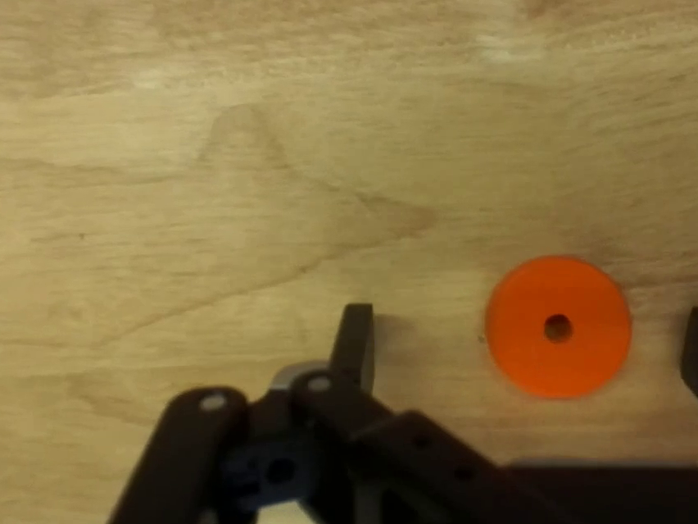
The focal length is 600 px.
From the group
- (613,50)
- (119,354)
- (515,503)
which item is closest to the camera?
(515,503)

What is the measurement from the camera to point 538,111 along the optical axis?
156mm

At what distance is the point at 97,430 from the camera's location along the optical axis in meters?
0.18

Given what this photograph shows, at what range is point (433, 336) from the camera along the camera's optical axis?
0.535 ft

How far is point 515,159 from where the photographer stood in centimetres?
15.8

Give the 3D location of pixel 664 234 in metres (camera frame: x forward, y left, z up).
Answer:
(0.153, -0.085, 0.007)

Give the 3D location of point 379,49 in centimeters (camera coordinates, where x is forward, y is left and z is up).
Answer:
(16.2, -0.8, 5.7)

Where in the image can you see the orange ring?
(559, 363)

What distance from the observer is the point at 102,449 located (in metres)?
0.18

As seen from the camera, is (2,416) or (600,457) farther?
(2,416)

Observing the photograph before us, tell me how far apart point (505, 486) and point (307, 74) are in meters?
0.12

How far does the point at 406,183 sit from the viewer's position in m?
0.16

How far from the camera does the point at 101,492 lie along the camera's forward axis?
17.8cm

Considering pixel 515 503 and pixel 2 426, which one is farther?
pixel 2 426

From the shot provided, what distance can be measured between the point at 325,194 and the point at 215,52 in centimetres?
4.9

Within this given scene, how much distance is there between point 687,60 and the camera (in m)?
0.15

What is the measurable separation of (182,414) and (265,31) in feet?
0.35

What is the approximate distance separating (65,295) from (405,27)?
0.391ft
